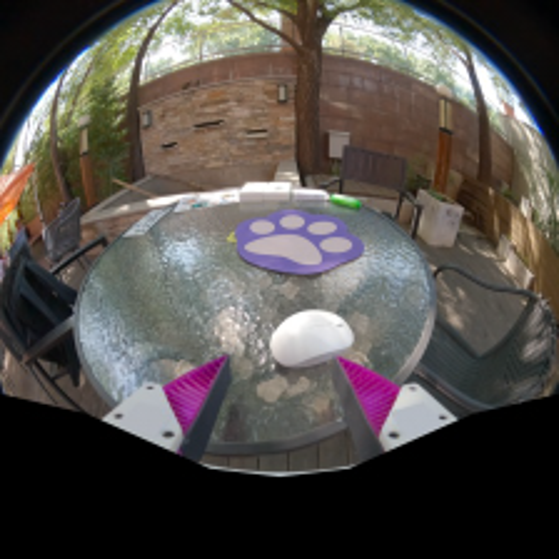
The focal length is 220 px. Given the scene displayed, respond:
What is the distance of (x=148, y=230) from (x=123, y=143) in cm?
343.7

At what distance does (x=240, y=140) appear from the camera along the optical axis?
2.706 m

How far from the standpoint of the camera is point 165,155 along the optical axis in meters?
2.801

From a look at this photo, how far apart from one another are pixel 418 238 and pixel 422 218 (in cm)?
23.5

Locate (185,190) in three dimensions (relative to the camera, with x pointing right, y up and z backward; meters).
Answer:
(-1.560, 1.460, -3.180)

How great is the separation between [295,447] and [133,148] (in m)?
4.230

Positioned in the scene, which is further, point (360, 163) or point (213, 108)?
point (213, 108)

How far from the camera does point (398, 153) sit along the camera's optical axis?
278.1 cm

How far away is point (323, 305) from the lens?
0.979 ft

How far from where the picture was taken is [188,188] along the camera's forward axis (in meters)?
3.164

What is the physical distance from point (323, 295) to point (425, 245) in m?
2.186

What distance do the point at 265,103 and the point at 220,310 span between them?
3.234 m

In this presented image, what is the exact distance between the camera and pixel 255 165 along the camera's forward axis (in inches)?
115.90

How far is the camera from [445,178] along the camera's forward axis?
6.131 ft

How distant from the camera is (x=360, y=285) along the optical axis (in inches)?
12.99

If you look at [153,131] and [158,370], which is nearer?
[158,370]

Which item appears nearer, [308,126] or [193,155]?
[308,126]

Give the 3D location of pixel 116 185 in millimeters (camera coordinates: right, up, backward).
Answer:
(-2638, 1496, -2496)

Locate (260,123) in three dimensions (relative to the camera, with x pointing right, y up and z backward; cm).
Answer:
(-27.3, 222.2, -253.4)

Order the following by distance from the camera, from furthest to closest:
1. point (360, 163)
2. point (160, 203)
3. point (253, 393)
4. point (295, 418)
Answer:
point (160, 203) → point (360, 163) → point (253, 393) → point (295, 418)

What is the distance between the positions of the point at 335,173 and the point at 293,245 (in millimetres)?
3224

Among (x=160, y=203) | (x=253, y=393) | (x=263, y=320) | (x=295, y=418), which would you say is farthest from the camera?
(x=160, y=203)

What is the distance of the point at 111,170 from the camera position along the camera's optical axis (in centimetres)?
229.6
